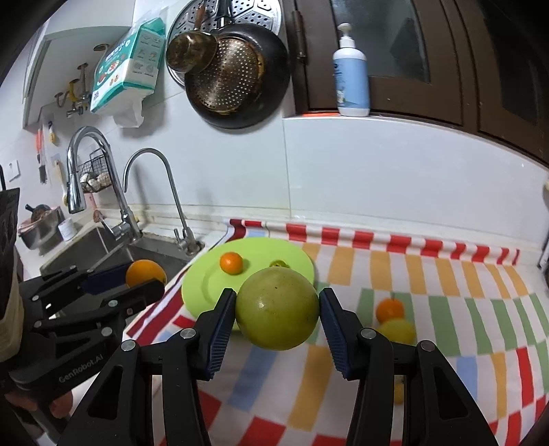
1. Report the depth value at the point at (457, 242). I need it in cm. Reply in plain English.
Close to 30.6cm.
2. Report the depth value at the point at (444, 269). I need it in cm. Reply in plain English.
Close to 30.4cm.
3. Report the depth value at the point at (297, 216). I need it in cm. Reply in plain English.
Close to 43.7cm.
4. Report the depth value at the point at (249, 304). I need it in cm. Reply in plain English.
Close to 10.2cm.
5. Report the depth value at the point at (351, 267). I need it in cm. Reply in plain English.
Close to 35.2cm.
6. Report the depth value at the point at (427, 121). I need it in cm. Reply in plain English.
Close to 29.0cm.
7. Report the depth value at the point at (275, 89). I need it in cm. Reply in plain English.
The depth is 29.4cm.
